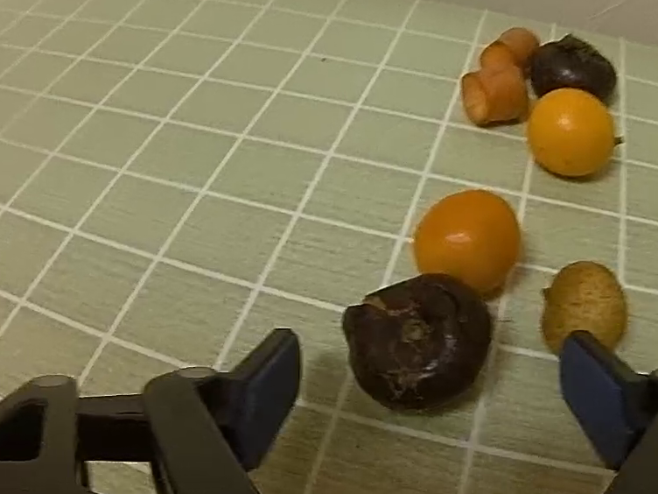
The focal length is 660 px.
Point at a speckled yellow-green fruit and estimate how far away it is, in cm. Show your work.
Location: (584, 298)
Opposite edges: (543, 308), (626, 303)
Size in the image = √((626 - 543)² + (308 - 303)²) = 83 px
Actual size ≈ 2.4 cm
Distance = focal length × actual size / size in the image = 660 × 2.4 / 83 = 19.1 cm
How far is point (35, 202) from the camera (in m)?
0.221
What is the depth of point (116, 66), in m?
0.292
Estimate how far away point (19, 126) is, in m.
0.255
